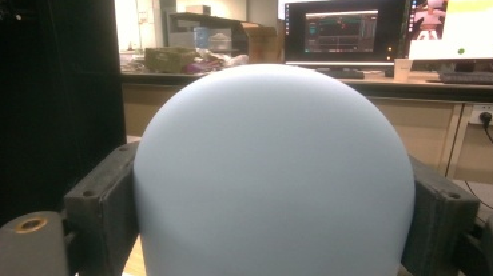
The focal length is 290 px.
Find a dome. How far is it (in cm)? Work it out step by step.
Location: (274, 191)
Opposite edges: (135, 180), (413, 180)
Apparent size = 413 − 135 = 278 px
Real size ≈ 7.1 cm
Distance from the camera = focal length × real size ÷ apparent size = 290 × 7.1 ÷ 278 = 7.4 cm
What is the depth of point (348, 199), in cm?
6.7
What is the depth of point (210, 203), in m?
0.069
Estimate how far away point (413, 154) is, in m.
1.341
